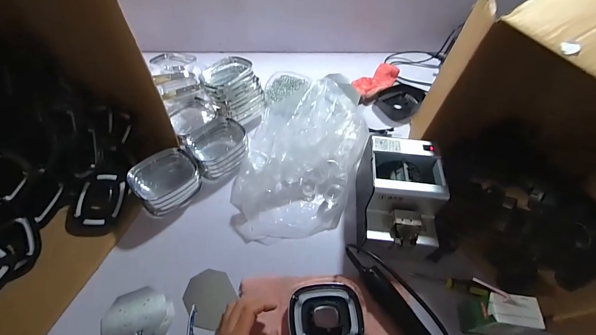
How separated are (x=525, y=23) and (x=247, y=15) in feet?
2.259

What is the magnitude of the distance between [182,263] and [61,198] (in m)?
0.272

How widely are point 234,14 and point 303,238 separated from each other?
663 mm

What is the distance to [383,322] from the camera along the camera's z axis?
48.8 centimetres

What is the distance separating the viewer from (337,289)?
0.487 m

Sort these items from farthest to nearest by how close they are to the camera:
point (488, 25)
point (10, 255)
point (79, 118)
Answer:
point (79, 118) > point (10, 255) > point (488, 25)

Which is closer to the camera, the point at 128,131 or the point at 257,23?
the point at 128,131

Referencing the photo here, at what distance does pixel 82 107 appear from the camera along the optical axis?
0.579 m

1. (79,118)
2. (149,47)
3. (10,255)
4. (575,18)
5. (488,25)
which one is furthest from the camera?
(149,47)

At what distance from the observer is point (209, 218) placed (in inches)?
23.26

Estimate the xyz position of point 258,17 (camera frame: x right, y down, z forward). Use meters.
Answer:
(-0.114, -0.430, 0.846)

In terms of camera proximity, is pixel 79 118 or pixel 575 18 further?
pixel 79 118

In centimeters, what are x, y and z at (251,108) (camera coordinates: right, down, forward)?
(-11.2, -14.0, 70.3)

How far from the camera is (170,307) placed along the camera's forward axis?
0.492 metres

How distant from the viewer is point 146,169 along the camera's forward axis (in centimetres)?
56.5

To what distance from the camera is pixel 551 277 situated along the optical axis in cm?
52.4

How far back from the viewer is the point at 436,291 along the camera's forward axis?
51.9cm

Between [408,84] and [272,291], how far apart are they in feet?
2.112

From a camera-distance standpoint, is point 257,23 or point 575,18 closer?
point 575,18

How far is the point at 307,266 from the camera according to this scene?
1.806 feet

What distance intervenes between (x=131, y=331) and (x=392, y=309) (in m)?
0.419

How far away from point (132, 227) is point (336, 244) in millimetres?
392

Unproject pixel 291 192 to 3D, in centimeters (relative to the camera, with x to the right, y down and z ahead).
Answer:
(-1.3, 5.2, 62.7)
